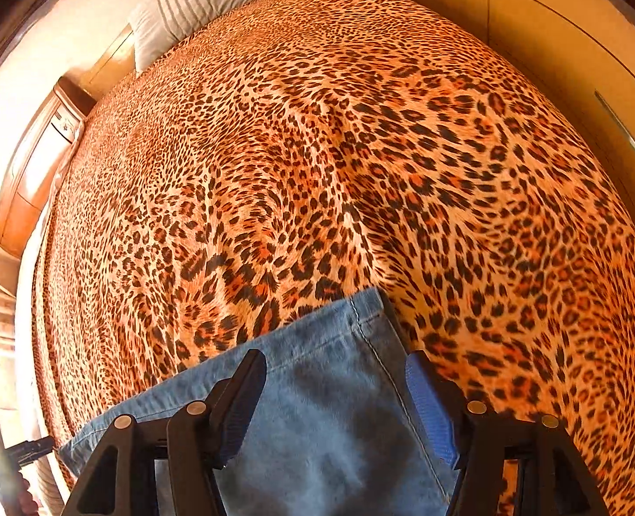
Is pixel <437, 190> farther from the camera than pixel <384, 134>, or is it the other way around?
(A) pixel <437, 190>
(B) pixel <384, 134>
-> (B)
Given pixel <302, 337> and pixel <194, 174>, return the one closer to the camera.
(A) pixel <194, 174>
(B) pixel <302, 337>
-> (B)
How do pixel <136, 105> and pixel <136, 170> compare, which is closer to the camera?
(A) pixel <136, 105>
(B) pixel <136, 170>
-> (B)
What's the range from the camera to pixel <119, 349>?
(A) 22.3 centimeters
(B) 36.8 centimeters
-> (A)
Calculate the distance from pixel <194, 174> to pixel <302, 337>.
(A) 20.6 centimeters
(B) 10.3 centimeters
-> (A)
